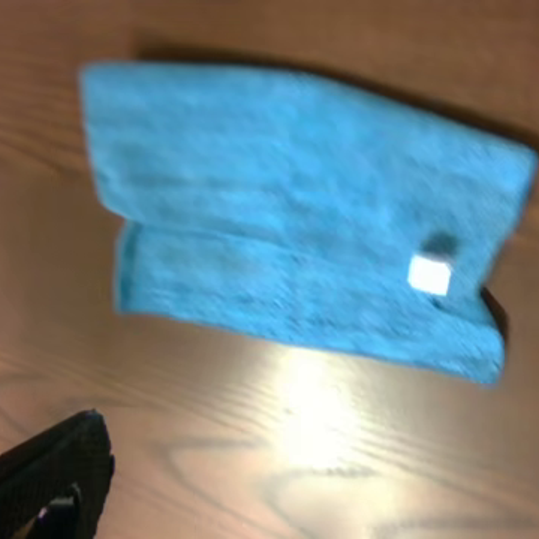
To be in the horizontal centre of the wrist-camera image, the small white tag would need to be nudged to the left.
Since the cloth at <282, 180> won't move, the small white tag must go to the left in the image to meet it.
The way the small white tag must go, vertically in the frame, to land at the cloth at <282, 180> is up.
